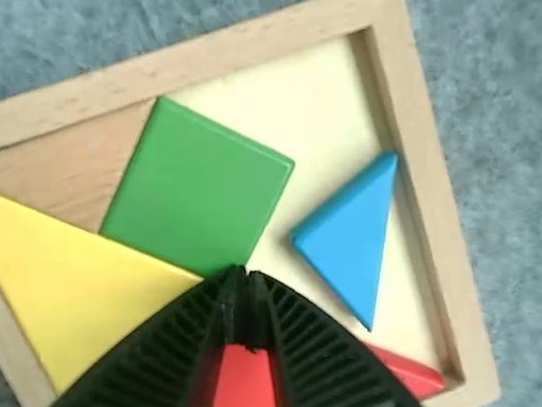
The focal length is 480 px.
Give me the depth of the square wooden tray @ <167, 62>. approx. 10.7 cm
Looking at this photo, what's the depth of the big yellow triangle @ <60, 288>? approx. 11.5 cm
What's the camera's distance to the green square @ <198, 191>? approx. 11.3 cm
Could you estimate how far the small blue triangle @ <355, 234> is from the camera? approx. 12.1 cm
